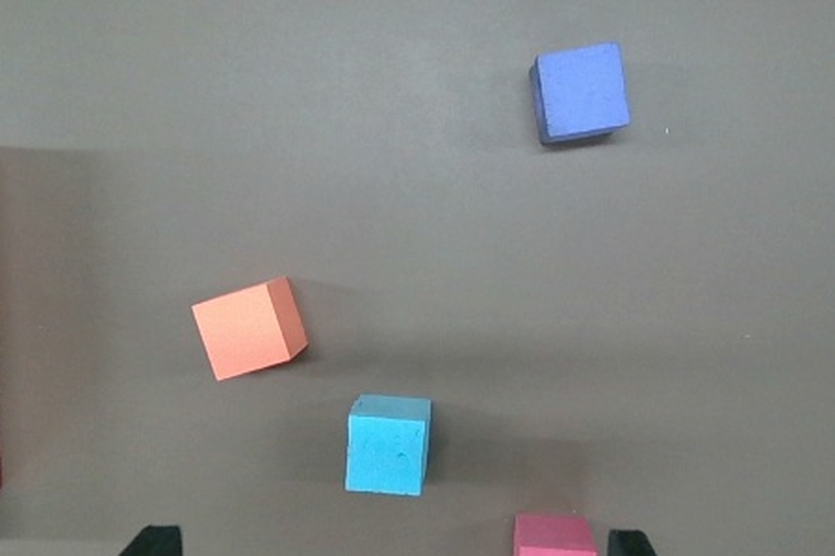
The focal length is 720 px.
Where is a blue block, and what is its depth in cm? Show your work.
Location: (386, 425)
Edges: (384, 491), (391, 397)
Size in the image = √((391 − 384)² + (491 − 397)²) = 94 px
True size ≈ 7.3 cm
Distance = focal length × true size / size in the image = 720 × 7.3 / 94 = 55.9 cm
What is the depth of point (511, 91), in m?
0.568
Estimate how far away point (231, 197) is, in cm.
58.6
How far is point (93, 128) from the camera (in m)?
0.583
